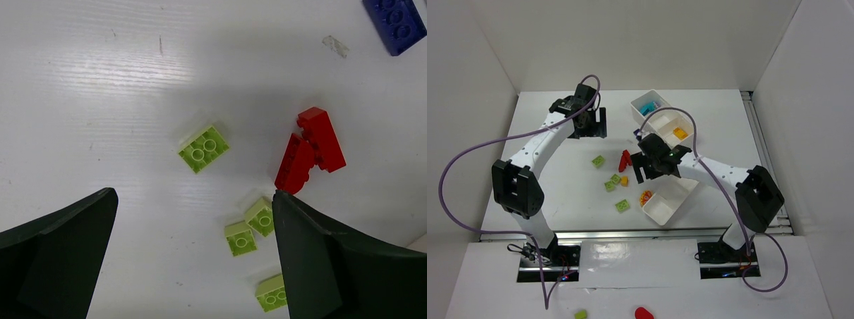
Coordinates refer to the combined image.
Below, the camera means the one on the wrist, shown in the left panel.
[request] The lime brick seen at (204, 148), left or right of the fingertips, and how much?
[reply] 8 mm right
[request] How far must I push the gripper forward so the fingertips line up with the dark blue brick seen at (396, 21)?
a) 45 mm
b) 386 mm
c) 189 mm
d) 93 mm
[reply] c
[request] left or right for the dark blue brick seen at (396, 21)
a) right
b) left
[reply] a
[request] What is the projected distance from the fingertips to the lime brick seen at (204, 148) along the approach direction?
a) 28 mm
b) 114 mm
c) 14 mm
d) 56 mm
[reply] b
